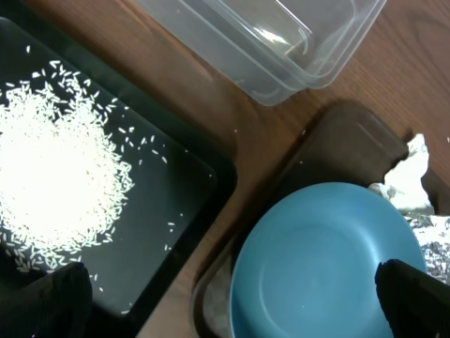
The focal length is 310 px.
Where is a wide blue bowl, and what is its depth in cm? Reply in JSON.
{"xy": [333, 230], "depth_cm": 32.3}
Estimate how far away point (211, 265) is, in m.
0.289
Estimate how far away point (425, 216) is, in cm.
32.1
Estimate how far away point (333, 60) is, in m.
0.246
